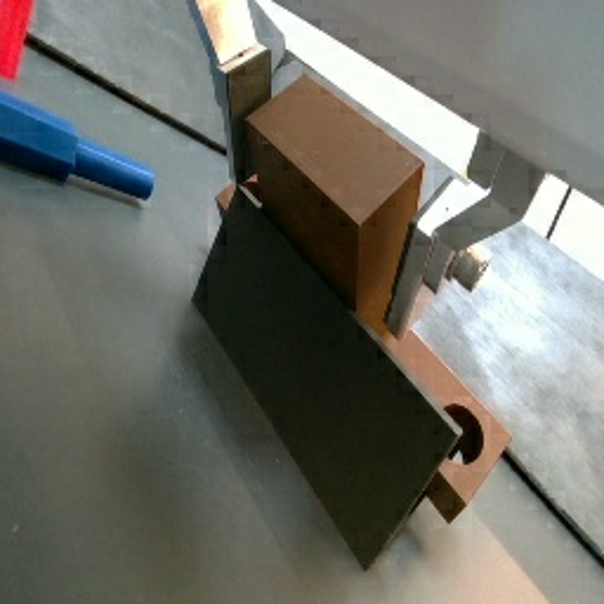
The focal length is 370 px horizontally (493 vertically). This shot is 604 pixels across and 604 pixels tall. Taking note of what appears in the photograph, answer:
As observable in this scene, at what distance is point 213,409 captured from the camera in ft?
0.448

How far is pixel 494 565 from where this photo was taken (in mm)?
178

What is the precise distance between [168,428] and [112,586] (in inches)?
1.67

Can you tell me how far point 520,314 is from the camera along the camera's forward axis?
14.15 inches

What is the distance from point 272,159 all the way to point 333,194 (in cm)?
3.1

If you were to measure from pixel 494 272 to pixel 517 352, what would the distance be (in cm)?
7.3

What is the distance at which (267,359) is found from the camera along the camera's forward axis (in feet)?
0.506

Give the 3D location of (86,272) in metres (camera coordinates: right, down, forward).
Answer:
(-0.084, -0.010, 0.147)

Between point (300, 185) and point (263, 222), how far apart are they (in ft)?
0.119

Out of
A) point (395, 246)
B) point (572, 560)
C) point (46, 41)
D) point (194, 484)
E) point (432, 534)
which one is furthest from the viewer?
point (46, 41)

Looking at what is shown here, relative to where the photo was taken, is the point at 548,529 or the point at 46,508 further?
the point at 548,529

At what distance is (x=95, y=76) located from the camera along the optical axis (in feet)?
1.165

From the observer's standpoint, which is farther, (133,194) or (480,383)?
(480,383)

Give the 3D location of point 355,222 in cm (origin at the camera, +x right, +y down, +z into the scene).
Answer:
(1.8, -1.8, 11.1)

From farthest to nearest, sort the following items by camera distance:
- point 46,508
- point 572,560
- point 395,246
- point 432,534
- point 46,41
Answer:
point 46,41, point 572,560, point 432,534, point 395,246, point 46,508

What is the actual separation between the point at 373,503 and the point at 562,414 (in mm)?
276

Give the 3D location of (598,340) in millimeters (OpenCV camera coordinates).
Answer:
(284, 26, 343)

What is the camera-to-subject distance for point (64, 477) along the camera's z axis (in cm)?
8.7

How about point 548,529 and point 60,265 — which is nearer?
point 60,265

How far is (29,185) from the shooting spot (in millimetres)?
167

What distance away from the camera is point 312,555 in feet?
0.381

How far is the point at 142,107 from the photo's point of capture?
0.399m

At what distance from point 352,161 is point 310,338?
2.04 inches
